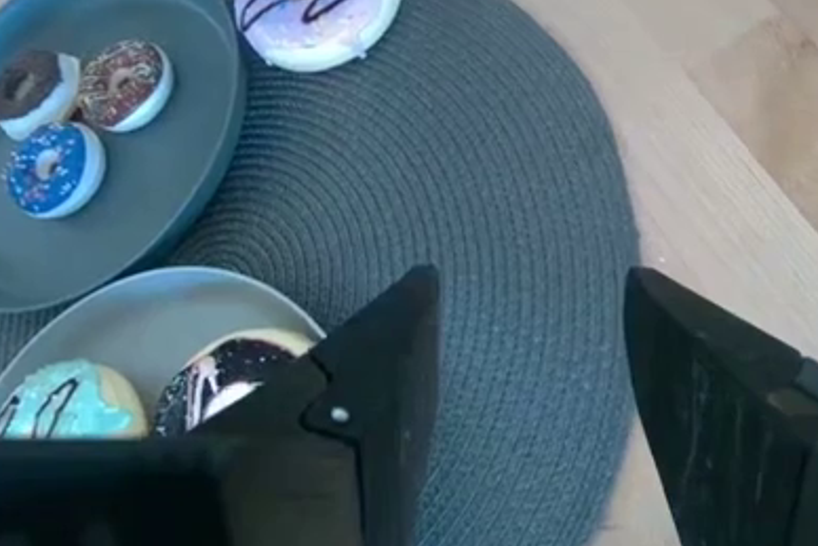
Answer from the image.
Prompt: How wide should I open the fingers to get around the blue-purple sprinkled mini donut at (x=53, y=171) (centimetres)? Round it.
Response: about 5 cm

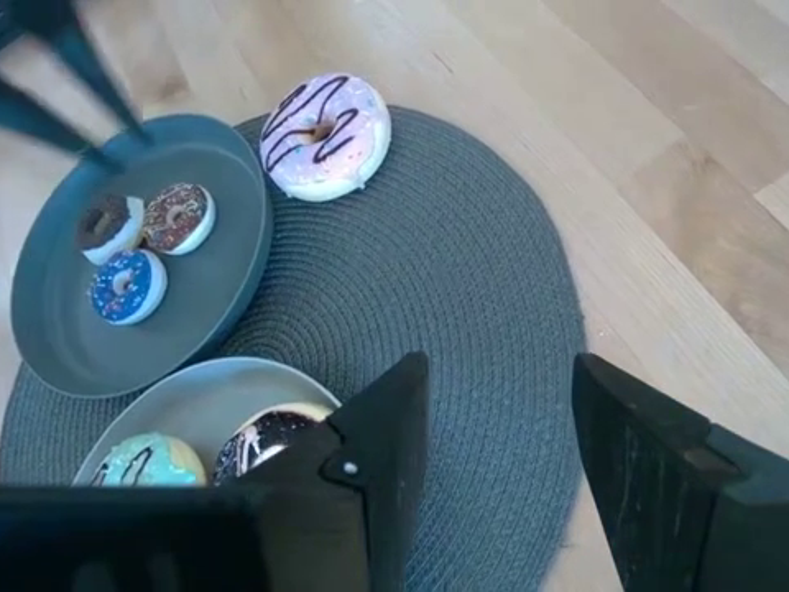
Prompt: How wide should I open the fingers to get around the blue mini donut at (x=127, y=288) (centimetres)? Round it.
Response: about 5 cm

